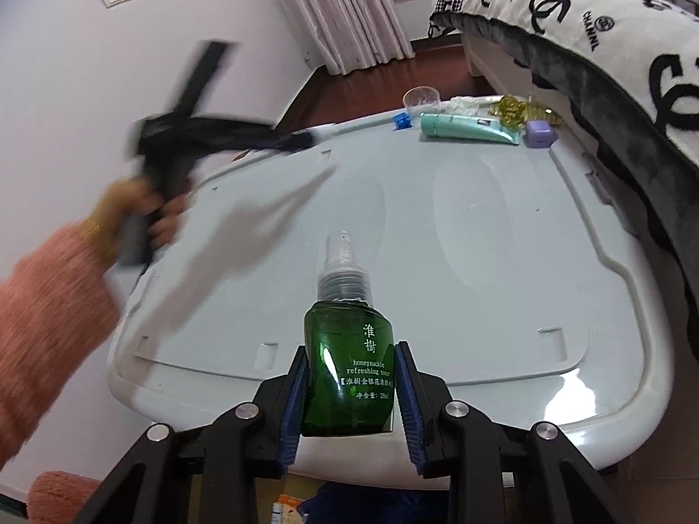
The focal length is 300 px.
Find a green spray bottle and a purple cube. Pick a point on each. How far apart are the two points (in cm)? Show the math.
Green spray bottle: pixel (349, 340), depth ≈ 10.7 cm
Purple cube: pixel (541, 135), depth ≈ 26.1 cm
Gap across the image ≈ 27.7 cm
Depth gap = 26.1 - 10.7 = 15.4 cm
Straight-line distance = sqrt(gap across the image^2 + depth gap^2) = sqrt(27.7^2 + 15.4^2) = 31.7 cm
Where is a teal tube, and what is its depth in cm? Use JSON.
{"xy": [458, 126], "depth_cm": 30.6}
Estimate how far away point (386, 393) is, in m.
0.103
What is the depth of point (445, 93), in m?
1.162
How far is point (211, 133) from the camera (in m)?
0.197
